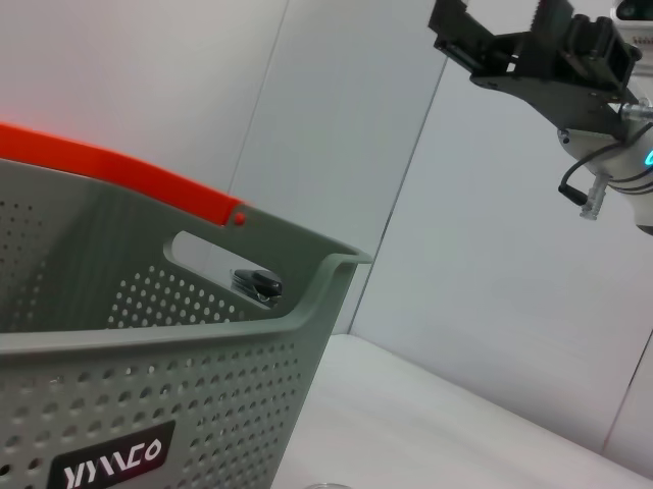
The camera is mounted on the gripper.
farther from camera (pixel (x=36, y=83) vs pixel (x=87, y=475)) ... Pixel (x=36, y=83)
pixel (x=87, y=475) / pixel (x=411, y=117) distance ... 769 mm
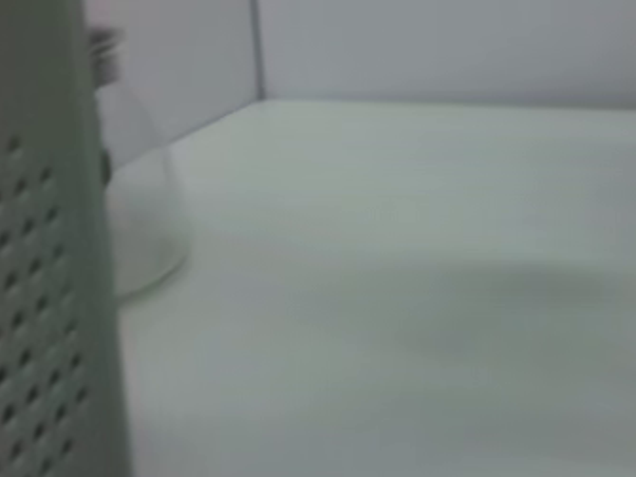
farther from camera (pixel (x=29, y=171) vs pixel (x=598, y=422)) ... Pixel (x=598, y=422)
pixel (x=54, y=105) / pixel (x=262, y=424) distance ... 169 mm
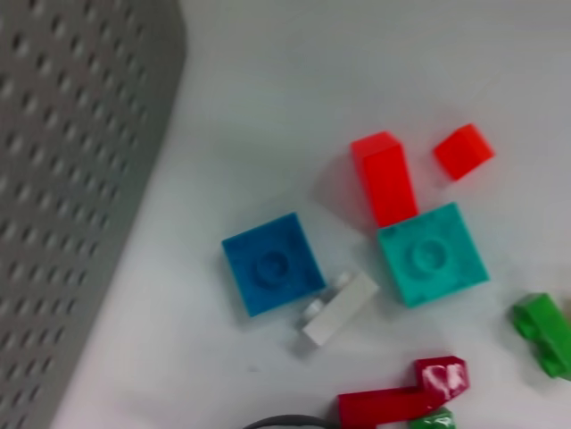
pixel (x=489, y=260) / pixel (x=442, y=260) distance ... 24 mm
